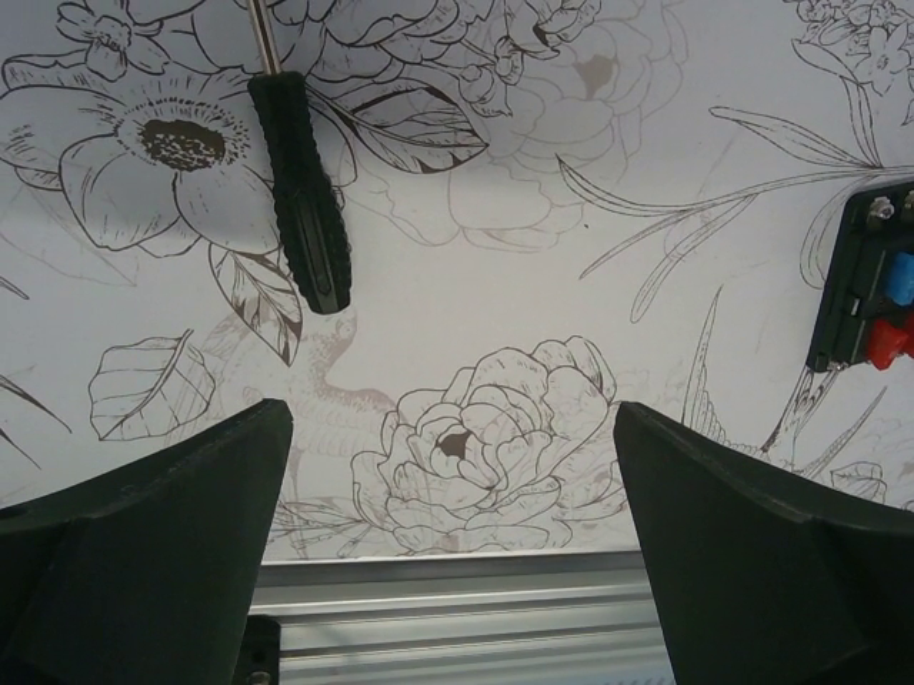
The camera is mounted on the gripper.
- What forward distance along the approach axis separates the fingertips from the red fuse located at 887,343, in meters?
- 0.066 meters
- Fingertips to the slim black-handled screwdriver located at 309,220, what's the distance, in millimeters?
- 71 millimeters
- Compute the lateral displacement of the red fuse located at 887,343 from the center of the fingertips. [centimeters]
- right: 18.6 centimeters
